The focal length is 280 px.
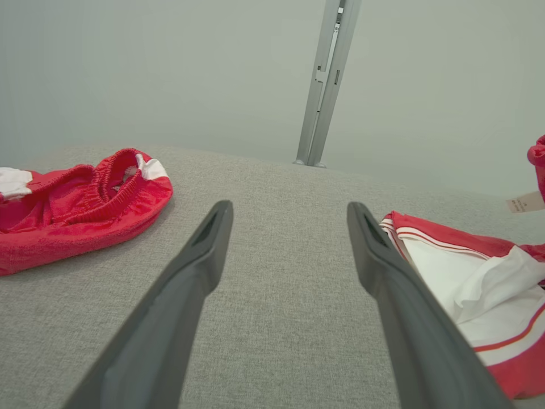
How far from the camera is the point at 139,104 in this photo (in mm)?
744

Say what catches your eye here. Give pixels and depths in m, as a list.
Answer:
- jersey [463, 273]: 0.274 m

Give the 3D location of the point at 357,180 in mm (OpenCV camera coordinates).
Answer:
(145, -41, 463)

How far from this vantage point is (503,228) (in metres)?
0.393

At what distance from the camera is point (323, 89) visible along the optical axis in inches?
28.33

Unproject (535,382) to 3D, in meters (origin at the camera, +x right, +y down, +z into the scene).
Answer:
(0.204, 0.139, 0.200)

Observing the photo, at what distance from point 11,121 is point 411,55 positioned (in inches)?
43.62

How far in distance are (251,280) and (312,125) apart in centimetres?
60.9

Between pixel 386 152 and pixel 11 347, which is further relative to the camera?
pixel 386 152

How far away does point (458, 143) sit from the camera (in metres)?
0.793

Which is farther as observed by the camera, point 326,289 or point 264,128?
point 264,128

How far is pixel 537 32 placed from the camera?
0.629m

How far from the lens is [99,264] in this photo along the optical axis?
0.821 feet

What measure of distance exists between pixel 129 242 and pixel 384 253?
26.1cm

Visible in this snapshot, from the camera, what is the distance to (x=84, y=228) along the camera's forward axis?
24.4 cm

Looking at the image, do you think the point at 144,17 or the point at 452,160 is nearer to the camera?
the point at 144,17

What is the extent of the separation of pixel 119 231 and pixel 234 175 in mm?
193

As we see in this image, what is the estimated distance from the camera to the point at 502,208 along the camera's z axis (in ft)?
1.496
